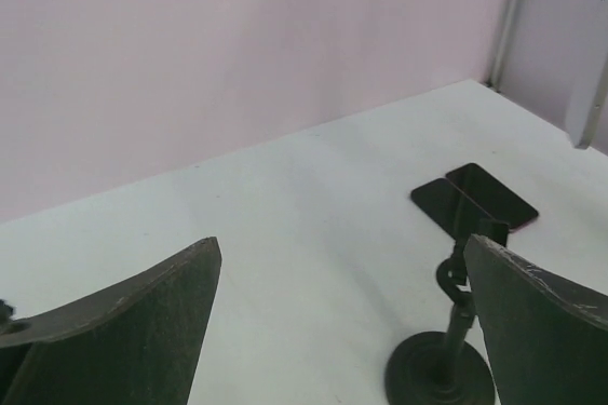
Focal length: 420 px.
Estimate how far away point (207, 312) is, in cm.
14.1
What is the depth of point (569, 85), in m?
0.843
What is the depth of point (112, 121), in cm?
59.9
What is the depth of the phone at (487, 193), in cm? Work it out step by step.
True span ~ 14.4 cm
Endpoints: (456, 169), (526, 224)
Span in the image = sqrt((526 - 456)**2 + (224 - 169)**2) = 89 px
Depth = focal length * true span / span in the image = 420 * 14.4 / 89 = 68.0 cm
